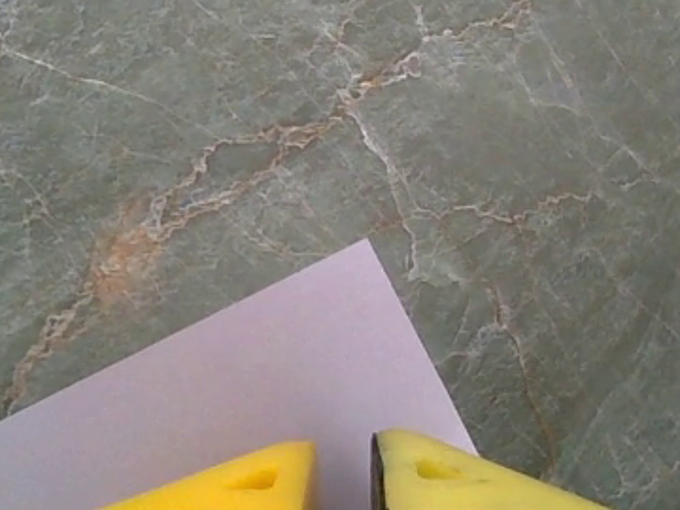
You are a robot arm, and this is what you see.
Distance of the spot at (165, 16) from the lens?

about 5.9 in

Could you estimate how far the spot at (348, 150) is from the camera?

about 6.4 in

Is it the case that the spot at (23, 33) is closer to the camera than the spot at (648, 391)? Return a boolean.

true

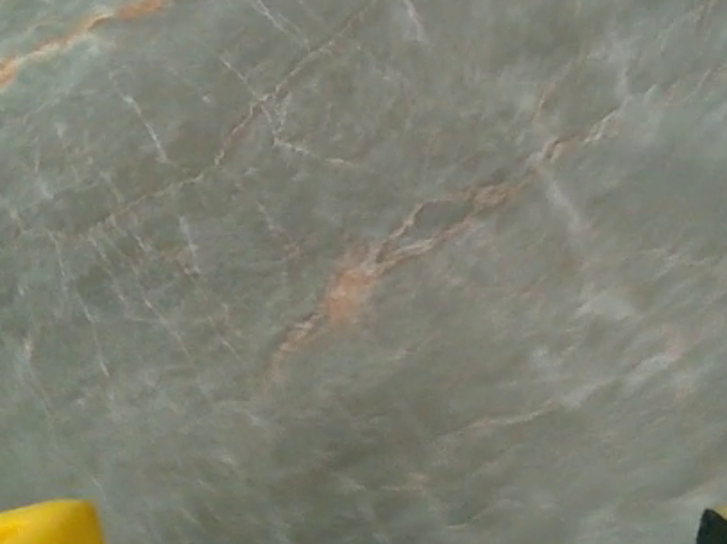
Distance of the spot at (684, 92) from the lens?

about 7.7 in

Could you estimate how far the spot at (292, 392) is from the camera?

about 6.9 in

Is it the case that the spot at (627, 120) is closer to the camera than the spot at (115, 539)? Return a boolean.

false

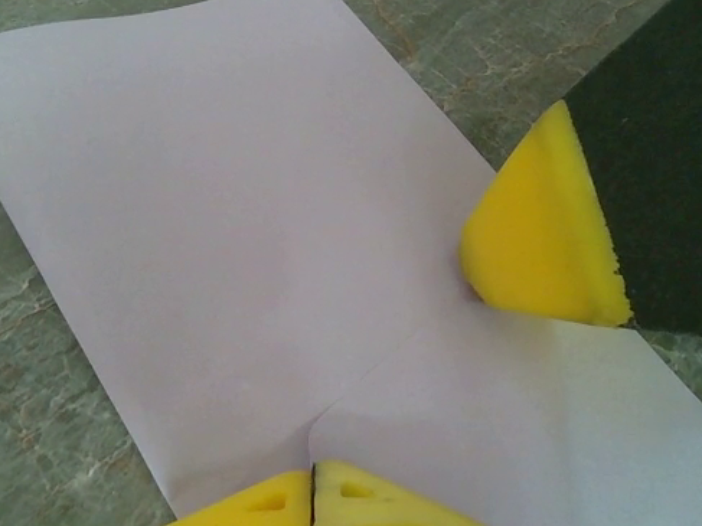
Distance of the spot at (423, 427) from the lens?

about 4.1 in

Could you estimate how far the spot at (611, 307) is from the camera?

about 3.2 in

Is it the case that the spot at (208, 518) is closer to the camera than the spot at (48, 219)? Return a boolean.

true

